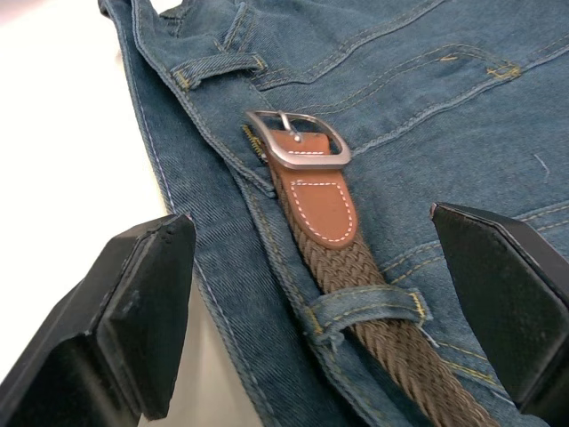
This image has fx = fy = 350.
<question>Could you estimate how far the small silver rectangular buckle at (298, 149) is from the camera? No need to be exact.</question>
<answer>~15 cm</answer>
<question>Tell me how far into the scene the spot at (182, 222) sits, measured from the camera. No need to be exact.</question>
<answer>~9 cm</answer>
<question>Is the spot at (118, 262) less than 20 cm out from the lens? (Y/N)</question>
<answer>Y</answer>
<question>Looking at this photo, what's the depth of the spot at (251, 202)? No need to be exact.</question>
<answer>~14 cm</answer>
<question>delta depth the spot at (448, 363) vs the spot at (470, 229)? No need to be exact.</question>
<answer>~3 cm</answer>
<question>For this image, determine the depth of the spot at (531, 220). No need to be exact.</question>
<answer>~14 cm</answer>
